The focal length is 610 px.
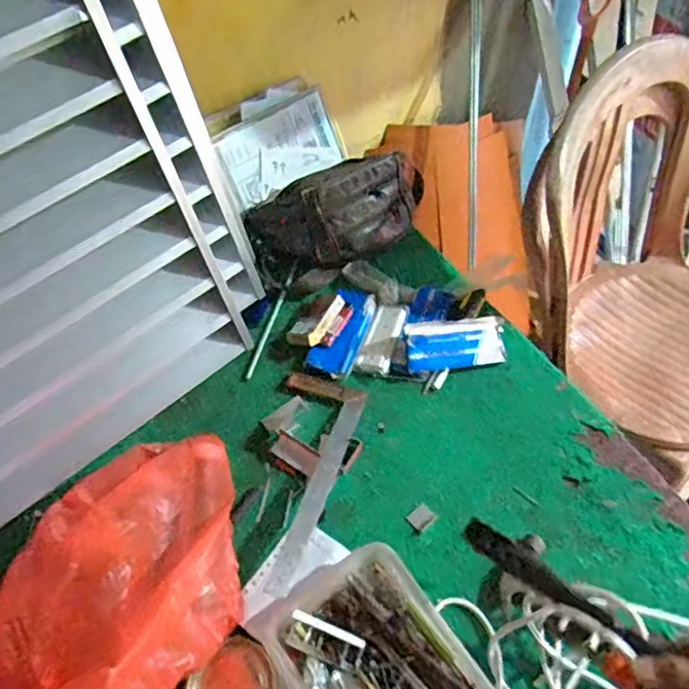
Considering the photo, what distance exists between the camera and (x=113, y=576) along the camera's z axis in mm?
592

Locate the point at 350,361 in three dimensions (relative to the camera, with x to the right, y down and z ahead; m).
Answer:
(0.008, 0.024, 0.866)

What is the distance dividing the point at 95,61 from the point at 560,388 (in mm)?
683

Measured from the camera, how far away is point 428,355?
33.02 inches

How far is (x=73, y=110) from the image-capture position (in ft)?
2.00

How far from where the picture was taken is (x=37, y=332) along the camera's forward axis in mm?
767

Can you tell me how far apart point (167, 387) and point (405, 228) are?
0.47 meters

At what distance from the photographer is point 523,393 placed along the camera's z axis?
846 millimetres

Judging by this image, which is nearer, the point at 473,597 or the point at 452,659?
the point at 452,659

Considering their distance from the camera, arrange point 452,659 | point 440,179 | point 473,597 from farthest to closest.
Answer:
point 440,179, point 473,597, point 452,659

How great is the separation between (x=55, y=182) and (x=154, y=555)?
1.373 ft

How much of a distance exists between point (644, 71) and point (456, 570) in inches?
28.99

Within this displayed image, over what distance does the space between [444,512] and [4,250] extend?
24.02 inches

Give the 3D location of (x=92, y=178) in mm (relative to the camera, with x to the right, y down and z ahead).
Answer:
(-278, -183, 672)

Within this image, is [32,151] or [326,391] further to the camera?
[326,391]

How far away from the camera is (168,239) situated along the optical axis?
0.73m

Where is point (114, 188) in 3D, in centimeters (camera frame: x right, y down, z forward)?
(-25.7, -17.4, 68.2)

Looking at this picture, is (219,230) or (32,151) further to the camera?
(219,230)

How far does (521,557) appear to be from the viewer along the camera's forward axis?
22.48 inches

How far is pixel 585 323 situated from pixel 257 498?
0.68m

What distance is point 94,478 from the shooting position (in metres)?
0.71

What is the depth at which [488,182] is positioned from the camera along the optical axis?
54.08 inches

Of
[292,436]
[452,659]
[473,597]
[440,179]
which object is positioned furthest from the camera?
[440,179]
